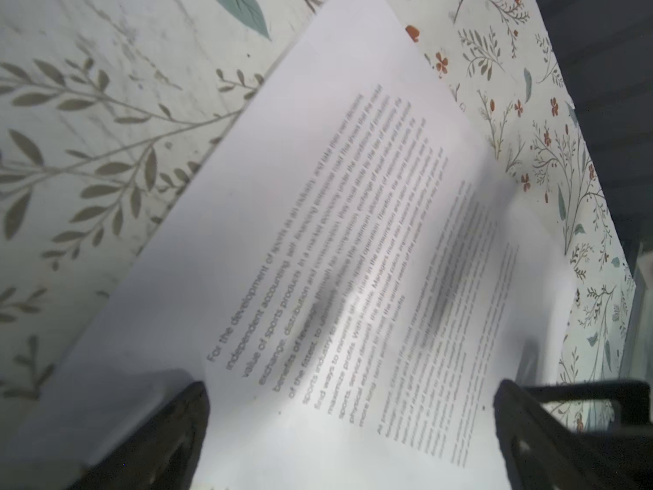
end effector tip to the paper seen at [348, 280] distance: 0.049 meters.
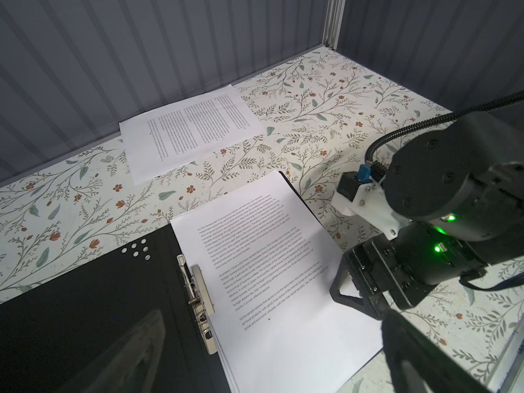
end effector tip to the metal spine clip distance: 0.250 meters.
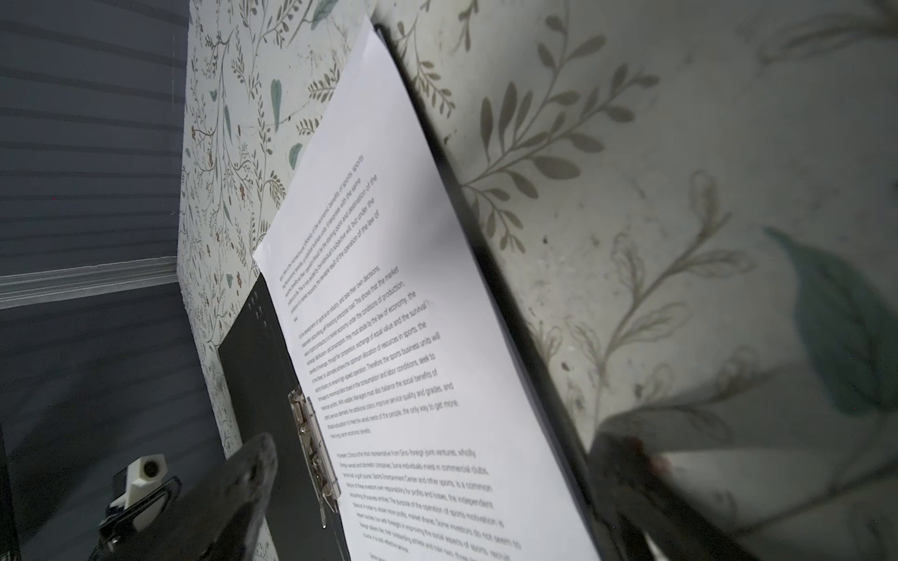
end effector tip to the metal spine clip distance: 0.209 meters.
